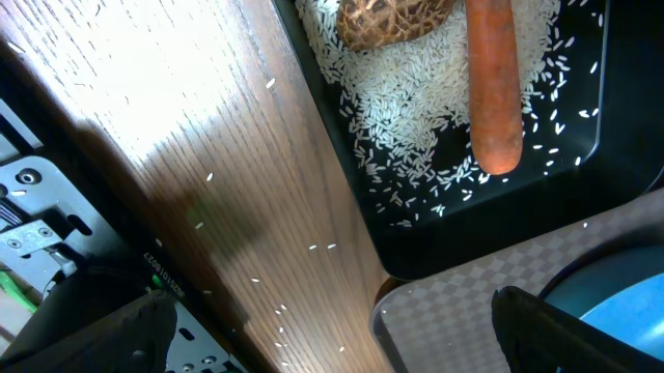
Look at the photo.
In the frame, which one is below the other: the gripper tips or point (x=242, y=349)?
Point (x=242, y=349)
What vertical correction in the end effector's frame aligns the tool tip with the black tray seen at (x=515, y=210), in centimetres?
5.0 cm down
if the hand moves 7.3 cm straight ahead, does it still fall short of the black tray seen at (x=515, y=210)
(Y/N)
Y
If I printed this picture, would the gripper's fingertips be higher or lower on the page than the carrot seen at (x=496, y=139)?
Lower
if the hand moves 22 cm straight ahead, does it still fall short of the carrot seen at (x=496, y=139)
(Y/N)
N
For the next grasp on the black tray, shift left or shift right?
Right
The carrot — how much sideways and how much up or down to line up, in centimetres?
9.3 cm right, then 1.2 cm up
